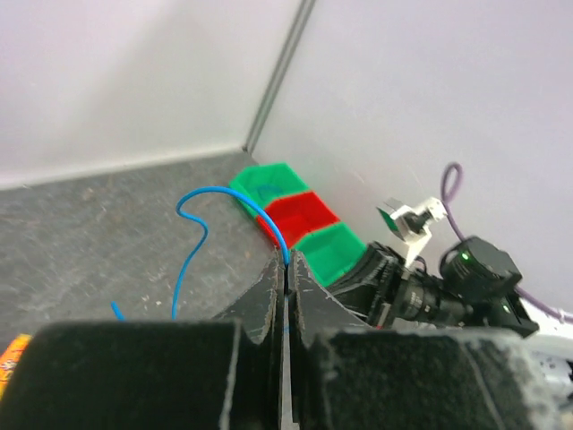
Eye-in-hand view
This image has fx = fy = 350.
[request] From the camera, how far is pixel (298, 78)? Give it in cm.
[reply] Maybe 97.0 cm.
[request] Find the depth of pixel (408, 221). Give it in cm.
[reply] 38.7 cm or so.
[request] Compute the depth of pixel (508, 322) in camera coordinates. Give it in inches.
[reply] It's about 16.3 in away.
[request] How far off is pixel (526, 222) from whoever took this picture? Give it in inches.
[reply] 27.7 in or so.
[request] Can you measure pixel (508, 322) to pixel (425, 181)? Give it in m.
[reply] 0.455 m
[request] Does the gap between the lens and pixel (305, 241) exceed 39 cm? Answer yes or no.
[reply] Yes.
